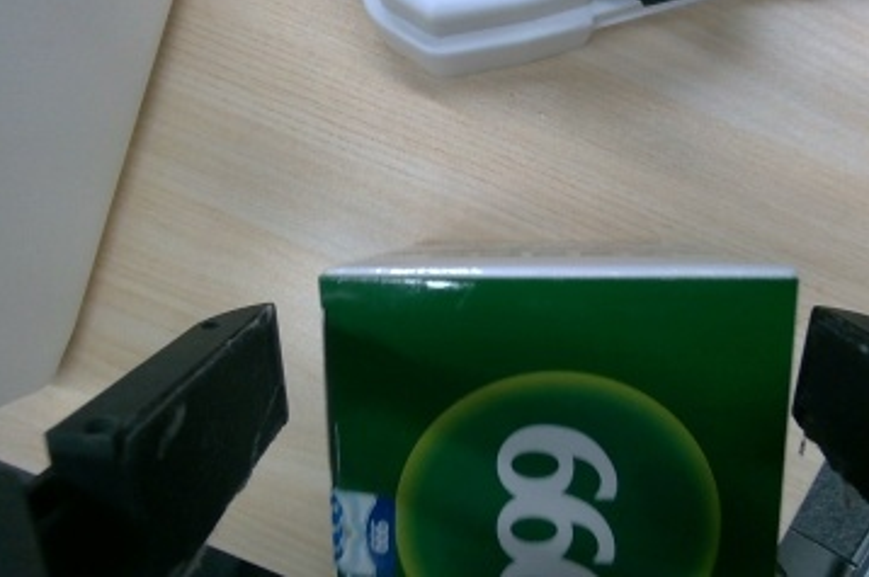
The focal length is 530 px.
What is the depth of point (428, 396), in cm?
8.5
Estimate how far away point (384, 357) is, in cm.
8.4
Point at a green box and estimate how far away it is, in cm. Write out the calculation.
Pixel: (559, 420)
Endpoints: (328, 413), (785, 413)
Span in pixels = 785 - 328 = 457 px
Real span: about 7.4 cm
Depth = focal length * real span / span in pixels = 530 * 7.4 / 457 = 8.6 cm
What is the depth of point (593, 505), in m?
0.087
